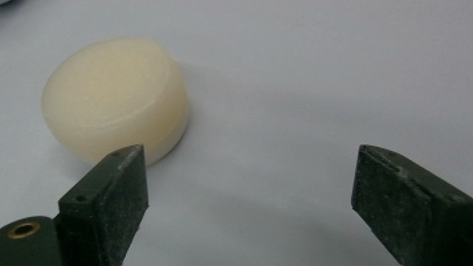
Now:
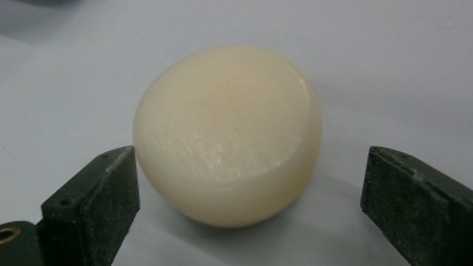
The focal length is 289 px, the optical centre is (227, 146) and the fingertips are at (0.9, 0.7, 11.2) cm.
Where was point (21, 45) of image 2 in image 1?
out of view
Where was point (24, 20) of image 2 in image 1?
out of view
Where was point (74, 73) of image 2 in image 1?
[8, 70]
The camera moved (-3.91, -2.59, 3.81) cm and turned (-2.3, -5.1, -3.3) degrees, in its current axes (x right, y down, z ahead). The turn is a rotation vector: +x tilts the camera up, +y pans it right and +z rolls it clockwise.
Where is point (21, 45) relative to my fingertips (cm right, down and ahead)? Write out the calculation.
In image 1: out of view, so can't triangulate
Depth ≈ 19.5 cm
Right of the camera = (x - centre x) × depth / focal length = (21 - 227) × 19.5 / 289 = -13.9 cm
Down from the camera = (y - centre y) × depth / focal length = (45 - 146) × 19.5 / 289 = -6.8 cm
From the fingertips = (right, down, depth) - fingertips = (-13.9, -6.8, 19.5) - (0.9, 0.7, 11.2) = (-14.8, -7.5, 8.3) cm
If I closed now, would that point be between the fingertips? no
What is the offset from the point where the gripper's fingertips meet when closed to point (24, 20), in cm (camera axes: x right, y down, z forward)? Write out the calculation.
In image 1: out of view, so can't triangulate
Depth ≈ 21.1 cm
Right of the camera ≈ -15.0 cm
Down from the camera ≈ -9.3 cm
From the fingertips = (right, down, depth) - fingertips = (-15.0, -9.3, 21.1) - (0.9, 0.7, 11.2) = (-15.9, -10.0, 9.9) cm
If I closed now, would that point be between the fingertips? no
